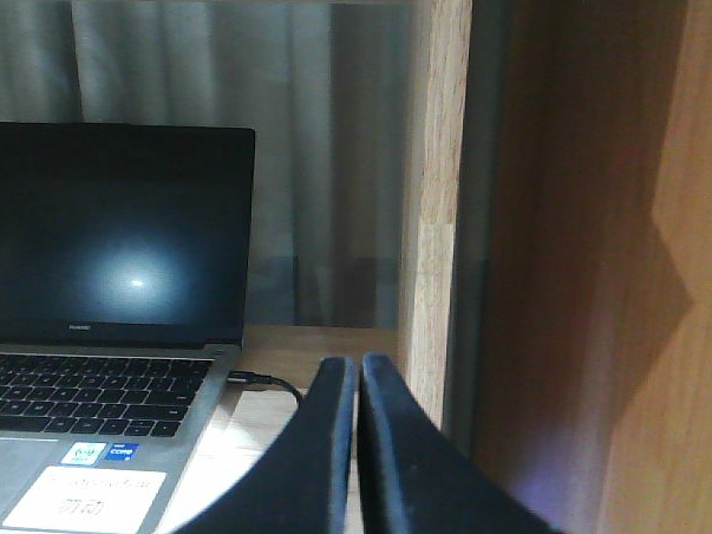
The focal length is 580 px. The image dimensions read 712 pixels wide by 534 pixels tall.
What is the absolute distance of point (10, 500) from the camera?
36.6 cm

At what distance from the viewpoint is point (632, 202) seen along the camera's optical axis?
1.237ft

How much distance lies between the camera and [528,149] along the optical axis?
1.996 ft

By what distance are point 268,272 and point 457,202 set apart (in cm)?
43.5

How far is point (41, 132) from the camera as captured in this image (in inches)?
23.68

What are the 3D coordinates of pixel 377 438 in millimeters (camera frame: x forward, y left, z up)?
(91, -3, -26)

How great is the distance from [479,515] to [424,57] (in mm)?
260

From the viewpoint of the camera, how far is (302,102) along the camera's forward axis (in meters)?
0.640

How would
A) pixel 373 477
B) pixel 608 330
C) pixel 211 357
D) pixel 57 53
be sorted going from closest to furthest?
pixel 373 477 < pixel 608 330 < pixel 211 357 < pixel 57 53

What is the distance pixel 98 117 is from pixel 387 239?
1.146 ft

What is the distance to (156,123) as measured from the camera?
64.5 cm

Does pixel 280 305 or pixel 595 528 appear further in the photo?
pixel 280 305

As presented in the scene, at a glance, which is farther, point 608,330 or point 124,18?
point 124,18

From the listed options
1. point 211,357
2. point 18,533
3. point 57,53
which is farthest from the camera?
point 57,53

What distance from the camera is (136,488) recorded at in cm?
38.1

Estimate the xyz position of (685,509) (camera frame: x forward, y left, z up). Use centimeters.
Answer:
(33.7, -18.4, -13.6)

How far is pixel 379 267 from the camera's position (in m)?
0.705

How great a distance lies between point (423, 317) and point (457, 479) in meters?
0.226

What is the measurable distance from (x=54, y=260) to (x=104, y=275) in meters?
0.050

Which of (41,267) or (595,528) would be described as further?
(41,267)

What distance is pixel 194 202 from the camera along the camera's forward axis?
1.893 feet

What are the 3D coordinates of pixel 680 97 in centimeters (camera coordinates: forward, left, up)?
(32.9, -18.0, 9.4)

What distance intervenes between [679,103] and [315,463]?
33.3cm
